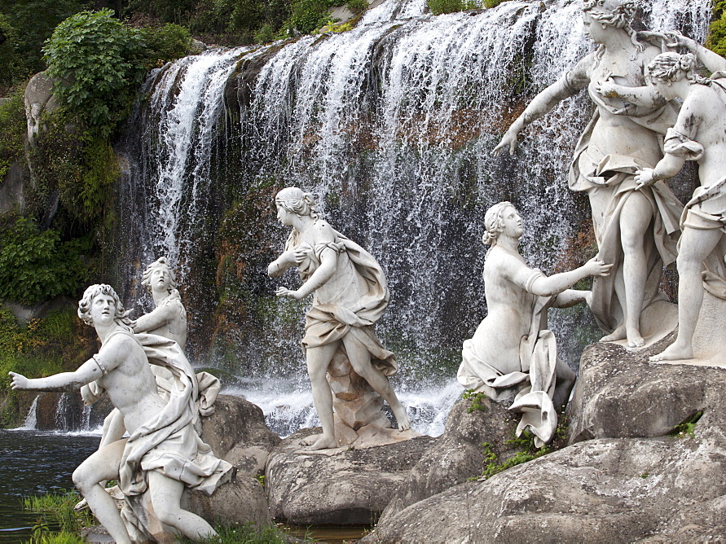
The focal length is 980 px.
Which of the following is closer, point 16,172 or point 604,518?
point 604,518

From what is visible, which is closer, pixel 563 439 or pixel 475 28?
pixel 563 439

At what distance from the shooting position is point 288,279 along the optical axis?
15763 mm

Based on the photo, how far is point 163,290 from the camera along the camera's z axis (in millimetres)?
8469

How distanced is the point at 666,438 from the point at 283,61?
12.4 m

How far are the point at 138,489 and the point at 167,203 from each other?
1212 cm

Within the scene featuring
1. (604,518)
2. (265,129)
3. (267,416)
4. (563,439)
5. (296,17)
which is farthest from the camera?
(296,17)

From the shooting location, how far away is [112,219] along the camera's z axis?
17912 millimetres

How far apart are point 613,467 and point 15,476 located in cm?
724

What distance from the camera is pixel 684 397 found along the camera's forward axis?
583cm

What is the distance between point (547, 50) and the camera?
1430 centimetres

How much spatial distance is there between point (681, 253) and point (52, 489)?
6624 millimetres

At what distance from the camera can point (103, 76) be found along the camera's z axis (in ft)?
57.8

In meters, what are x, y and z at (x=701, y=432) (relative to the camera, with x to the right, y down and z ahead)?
(1.96, 0.92, 5.62)

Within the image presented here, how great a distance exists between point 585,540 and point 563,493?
16.5 inches

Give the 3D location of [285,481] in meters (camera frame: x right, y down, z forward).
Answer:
(-0.62, 1.67, 7.76)

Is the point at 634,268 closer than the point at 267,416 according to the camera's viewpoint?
Yes

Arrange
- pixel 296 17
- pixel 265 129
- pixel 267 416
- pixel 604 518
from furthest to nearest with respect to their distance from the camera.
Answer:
pixel 296 17
pixel 265 129
pixel 267 416
pixel 604 518

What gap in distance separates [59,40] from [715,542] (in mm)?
16219

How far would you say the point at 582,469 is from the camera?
5.72 m

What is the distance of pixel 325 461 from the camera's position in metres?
7.83

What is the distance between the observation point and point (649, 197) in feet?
22.3

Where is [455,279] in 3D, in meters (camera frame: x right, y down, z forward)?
(1.36, 0.11, 14.32)
